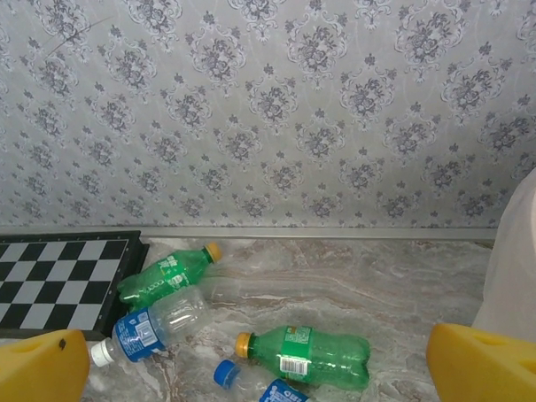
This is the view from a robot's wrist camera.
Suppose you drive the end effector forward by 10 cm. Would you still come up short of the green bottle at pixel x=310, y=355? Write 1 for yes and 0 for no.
1
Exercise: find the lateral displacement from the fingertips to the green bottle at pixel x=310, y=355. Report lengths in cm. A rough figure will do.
right: 6 cm
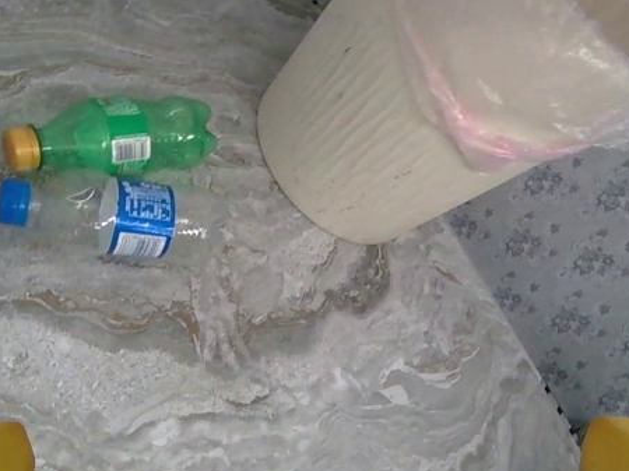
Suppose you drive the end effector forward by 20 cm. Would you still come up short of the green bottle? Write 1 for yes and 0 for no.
1
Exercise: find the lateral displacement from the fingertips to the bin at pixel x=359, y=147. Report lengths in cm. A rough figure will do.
right: 5 cm
